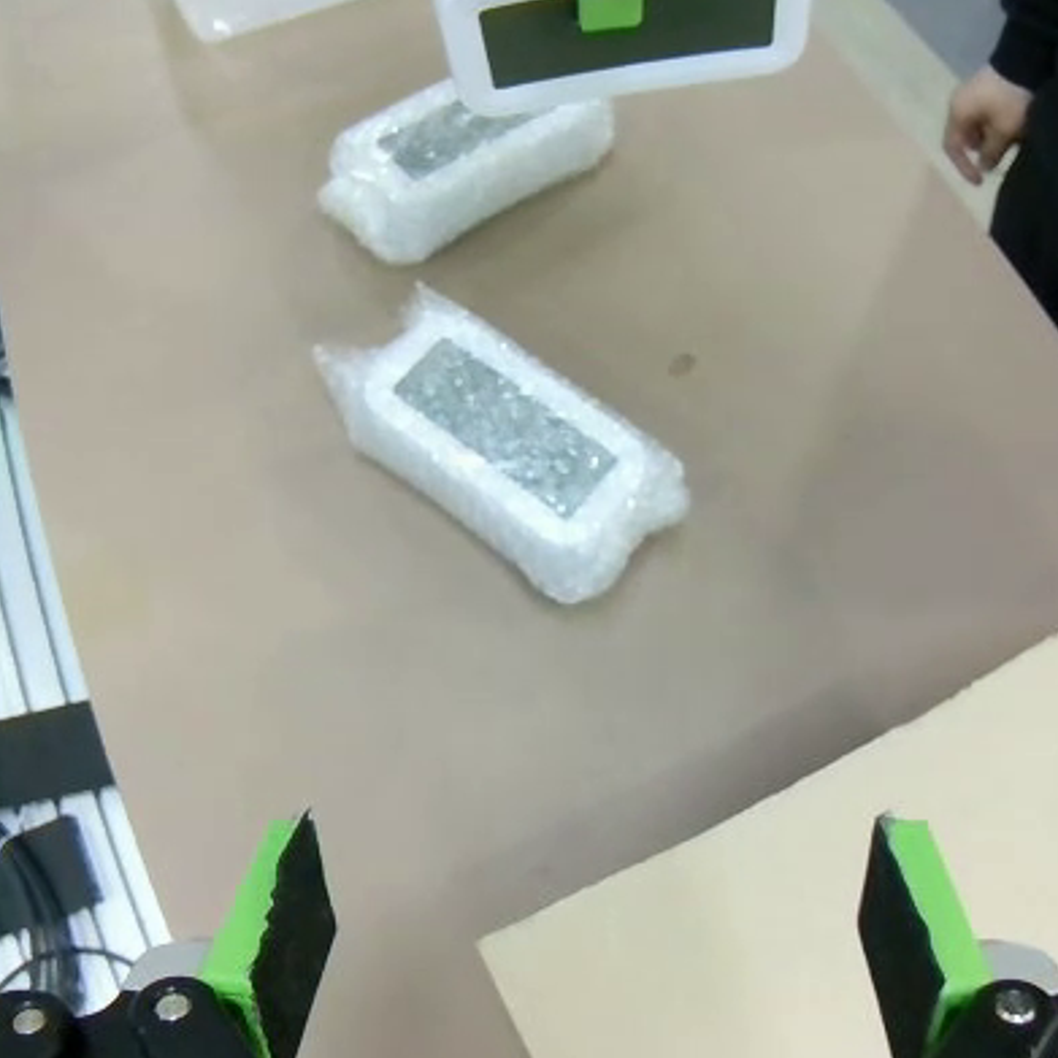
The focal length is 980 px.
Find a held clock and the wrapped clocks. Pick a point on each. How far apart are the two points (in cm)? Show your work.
Held clock: at (715, 12), depth ≈ 30.9 cm
Wrapped clocks: at (512, 445), depth ≈ 45.2 cm
Gap in the image plane ≈ 16.1 cm
Depth gap = 45.2 - 30.9 = 14.3 cm
Straight-line distance = sqrt(gap in the image plane^2 + depth gap^2) = sqrt(16.1^2 + 14.3^2) = 21.5 cm
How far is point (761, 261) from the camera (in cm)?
55.3
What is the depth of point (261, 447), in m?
0.505
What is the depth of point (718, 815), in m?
0.446
